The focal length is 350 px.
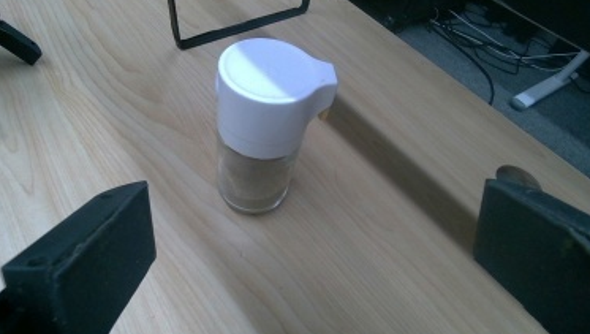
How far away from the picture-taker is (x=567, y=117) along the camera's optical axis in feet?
5.372

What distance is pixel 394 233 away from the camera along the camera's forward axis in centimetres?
31.8

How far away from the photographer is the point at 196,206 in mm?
292

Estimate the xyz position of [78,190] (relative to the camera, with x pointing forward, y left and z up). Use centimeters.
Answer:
(27.8, 18.1, -2.0)

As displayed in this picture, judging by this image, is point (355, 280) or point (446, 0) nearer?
point (355, 280)

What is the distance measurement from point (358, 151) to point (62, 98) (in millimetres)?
305

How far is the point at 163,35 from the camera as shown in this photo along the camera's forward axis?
41.9cm

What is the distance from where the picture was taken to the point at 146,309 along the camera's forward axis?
235mm

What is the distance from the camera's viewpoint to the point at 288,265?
11.06 inches

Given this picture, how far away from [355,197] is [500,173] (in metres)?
0.179

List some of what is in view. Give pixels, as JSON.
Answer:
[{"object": "upright white-capped shaker jar", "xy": [266, 124]}]

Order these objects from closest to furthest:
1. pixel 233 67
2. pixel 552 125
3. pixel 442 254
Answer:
pixel 233 67 < pixel 442 254 < pixel 552 125

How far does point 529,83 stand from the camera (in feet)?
5.790

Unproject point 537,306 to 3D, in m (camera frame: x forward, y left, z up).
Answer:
(0.076, -0.052, -0.030)

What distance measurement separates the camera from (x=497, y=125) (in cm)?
43.7

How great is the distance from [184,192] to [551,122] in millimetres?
1819

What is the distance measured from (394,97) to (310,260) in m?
0.246

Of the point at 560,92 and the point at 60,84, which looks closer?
the point at 60,84
